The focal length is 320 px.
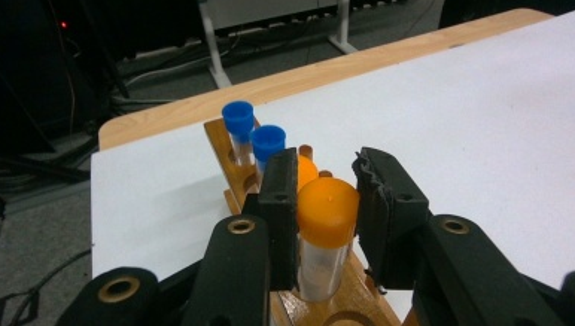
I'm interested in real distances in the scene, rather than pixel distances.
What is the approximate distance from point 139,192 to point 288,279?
0.857 ft

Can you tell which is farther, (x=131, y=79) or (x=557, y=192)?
(x=131, y=79)

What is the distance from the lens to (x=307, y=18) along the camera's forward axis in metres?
2.21

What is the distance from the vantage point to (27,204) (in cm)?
118.6

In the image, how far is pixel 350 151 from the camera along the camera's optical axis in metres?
0.33

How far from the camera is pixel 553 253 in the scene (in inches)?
8.92

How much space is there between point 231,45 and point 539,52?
1740 mm

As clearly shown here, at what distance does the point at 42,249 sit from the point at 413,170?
118.8 centimetres

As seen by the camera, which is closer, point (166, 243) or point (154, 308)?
point (154, 308)

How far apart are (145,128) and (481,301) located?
1.382ft

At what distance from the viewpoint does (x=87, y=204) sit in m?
1.16

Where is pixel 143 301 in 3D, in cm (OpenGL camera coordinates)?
(-2.5, -2.5, -5.8)

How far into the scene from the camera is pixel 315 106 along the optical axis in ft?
1.27

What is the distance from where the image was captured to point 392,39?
1.95 metres

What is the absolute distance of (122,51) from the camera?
1.92 meters

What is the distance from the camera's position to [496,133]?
0.33 metres

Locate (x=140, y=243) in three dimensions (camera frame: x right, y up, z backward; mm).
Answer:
(-118, -65, -262)

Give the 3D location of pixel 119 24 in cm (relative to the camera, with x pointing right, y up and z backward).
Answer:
(-93.4, 77.3, -183.2)

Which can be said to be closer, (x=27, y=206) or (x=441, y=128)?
(x=441, y=128)

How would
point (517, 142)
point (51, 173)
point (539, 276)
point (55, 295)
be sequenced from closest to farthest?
point (539, 276) < point (517, 142) < point (55, 295) < point (51, 173)

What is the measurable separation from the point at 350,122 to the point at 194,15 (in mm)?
1909

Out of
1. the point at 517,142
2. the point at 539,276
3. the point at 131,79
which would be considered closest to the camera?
the point at 539,276

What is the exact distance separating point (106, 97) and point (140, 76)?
407mm
